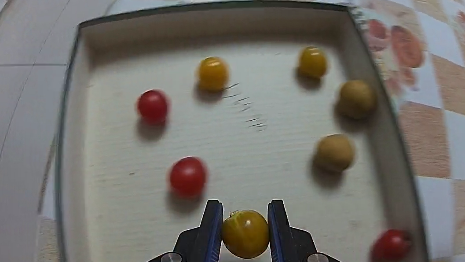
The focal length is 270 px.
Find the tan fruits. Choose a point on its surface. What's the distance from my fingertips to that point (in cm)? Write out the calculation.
Where the fingertips would meet: at (245, 209), depth ≈ 13.1 cm
Tan fruits: at (334, 153), depth ≈ 15.7 cm
Forward = object depth - fingertip depth = 15.7 - 13.1 = 2.6 cm
Right of the fingertips ≈ 5.4 cm
Down from the fingertips ≈ -2.6 cm
Distance = √(forward² + right² + down²) = √(2.6² + 5.4² + (-2.6)²) = 6.5 cm
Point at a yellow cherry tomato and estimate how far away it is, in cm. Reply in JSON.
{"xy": [245, 232], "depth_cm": 11.0}
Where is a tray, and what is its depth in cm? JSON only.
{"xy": [396, 119], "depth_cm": 15.7}
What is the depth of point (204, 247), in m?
0.088
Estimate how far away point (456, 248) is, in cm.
16.3
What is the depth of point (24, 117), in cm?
74.4
